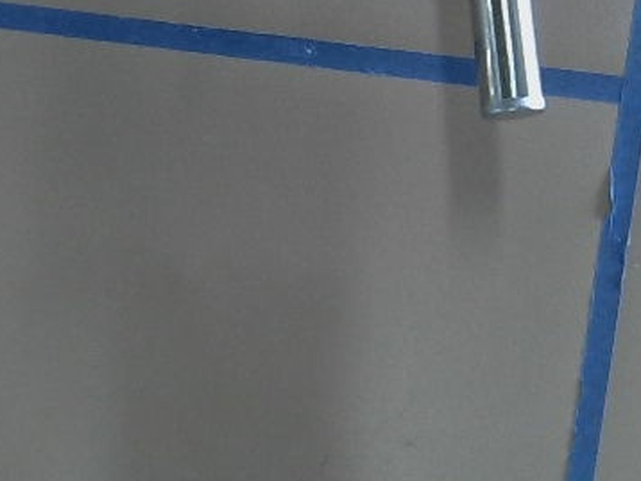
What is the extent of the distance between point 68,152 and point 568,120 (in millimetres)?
185

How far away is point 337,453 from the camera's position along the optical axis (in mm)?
315

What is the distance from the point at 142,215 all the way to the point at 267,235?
0.157ft

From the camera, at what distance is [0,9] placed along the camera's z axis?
30.6cm

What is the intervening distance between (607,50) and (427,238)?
93mm

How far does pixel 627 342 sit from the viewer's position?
0.992 ft

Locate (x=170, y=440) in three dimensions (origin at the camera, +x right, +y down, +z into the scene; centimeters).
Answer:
(-5.6, 7.5, 31.9)

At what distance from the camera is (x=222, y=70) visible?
0.992ft

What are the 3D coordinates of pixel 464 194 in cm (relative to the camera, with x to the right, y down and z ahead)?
(5.2, -1.7, 30.1)

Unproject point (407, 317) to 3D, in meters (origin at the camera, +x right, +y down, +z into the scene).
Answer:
(0.032, 0.028, 0.307)

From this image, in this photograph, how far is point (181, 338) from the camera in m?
0.315

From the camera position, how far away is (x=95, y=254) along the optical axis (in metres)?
0.314

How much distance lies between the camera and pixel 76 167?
31.0 centimetres

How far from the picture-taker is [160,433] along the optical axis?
1.047 feet

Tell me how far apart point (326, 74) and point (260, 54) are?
26 mm

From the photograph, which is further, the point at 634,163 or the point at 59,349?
the point at 59,349

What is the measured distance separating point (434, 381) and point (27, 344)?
0.154 meters

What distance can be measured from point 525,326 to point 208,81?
147 millimetres

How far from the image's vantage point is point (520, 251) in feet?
0.989

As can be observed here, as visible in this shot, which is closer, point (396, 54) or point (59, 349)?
point (396, 54)
